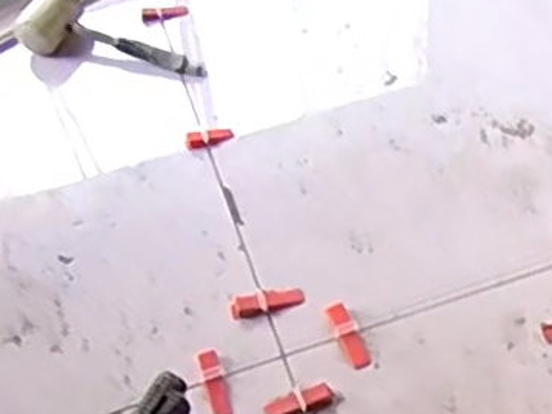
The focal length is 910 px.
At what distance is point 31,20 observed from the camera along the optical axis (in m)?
1.49

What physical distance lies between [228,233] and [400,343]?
0.28 metres

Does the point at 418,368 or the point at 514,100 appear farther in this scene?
the point at 514,100

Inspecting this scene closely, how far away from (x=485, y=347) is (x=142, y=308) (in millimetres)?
412

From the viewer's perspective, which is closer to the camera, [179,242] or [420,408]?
[420,408]

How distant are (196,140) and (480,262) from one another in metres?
0.46

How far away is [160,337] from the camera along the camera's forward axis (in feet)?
3.60

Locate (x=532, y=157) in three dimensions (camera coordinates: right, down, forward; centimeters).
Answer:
(35.9, -6.9, 124.6)

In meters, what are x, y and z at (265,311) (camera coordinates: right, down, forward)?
(-0.013, 0.128, 1.115)

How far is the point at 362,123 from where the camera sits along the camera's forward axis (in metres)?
1.30

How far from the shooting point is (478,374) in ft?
3.41

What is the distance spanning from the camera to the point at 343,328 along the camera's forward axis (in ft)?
3.57

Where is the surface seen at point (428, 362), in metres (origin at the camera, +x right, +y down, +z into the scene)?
(0.179, 0.183, 1.056)

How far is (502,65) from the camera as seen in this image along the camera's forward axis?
58.17 inches

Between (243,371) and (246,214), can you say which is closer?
(243,371)

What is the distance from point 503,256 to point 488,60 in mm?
487

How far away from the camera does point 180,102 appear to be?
1479 millimetres

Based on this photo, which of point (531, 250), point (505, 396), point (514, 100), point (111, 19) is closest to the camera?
point (505, 396)

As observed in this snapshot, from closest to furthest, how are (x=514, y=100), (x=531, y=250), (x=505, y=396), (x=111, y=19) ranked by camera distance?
(x=505, y=396) → (x=531, y=250) → (x=514, y=100) → (x=111, y=19)

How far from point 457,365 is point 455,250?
16.1 centimetres

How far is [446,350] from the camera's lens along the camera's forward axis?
1.06m

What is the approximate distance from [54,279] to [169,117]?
1.298ft

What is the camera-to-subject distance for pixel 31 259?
47.07 inches
